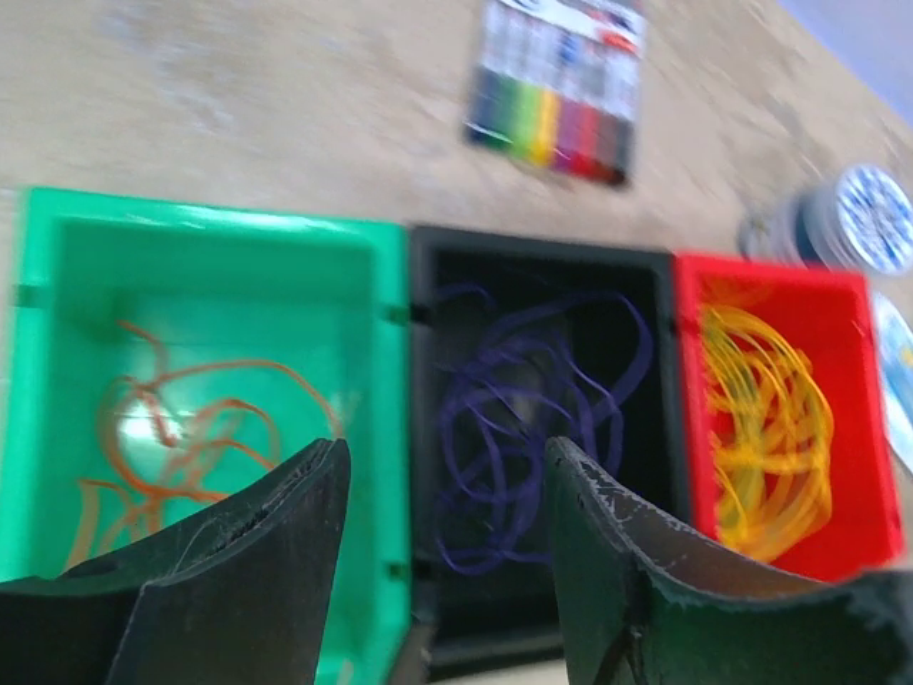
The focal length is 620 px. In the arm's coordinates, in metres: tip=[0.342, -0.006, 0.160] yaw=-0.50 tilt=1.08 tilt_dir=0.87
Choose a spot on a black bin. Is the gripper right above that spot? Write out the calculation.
Black bin: at (532, 257)
Where the gripper would land: (384, 461)
Offset right in the image ≈ 0.056 m
Offset up in the image ≈ 0.081 m
Image right, in the arm's axes = (cos(yaw), sin(yaw)) = (cos(-0.50), sin(-0.50)) = (0.878, -0.479)
Image up, in the arm's axes = (-sin(yaw), cos(yaw)) = (0.479, 0.878)
Move = offset right × image right + offset up × image up = 0.056 × (0.878, -0.479) + 0.081 × (0.479, 0.878) = (0.088, 0.044) m
Goal = tip + move = (0.342, -0.006) + (0.088, 0.044) = (0.430, 0.038) m
Distance to move = √(0.088² + 0.044²) = 0.098 m
Lined up (within 0.02 m)? 0.098 ≥ 0.02, so no
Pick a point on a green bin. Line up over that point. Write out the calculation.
Green bin: at (206, 236)
Where the gripper would land: (384, 461)
Offset right in the image ≈ -0.063 m
Offset up in the image ≈ 0.074 m
Image right, in the arm's axes = (cos(yaw), sin(yaw)) = (cos(-0.50), sin(-0.50)) = (0.878, -0.479)
Image up, in the arm's axes = (-sin(yaw), cos(yaw)) = (0.479, 0.878)
Move = offset right × image right + offset up × image up = -0.063 × (0.878, -0.479) + 0.074 × (0.479, 0.878) = (-0.020, 0.095) m
Goal = tip + move = (0.342, -0.006) + (-0.020, 0.095) = (0.322, 0.089) m
Distance to move = √((-0.020)² + 0.095²) = 0.097 m
Lined up to begin with (within 0.02 m)? 0.097 ≥ 0.02, so no
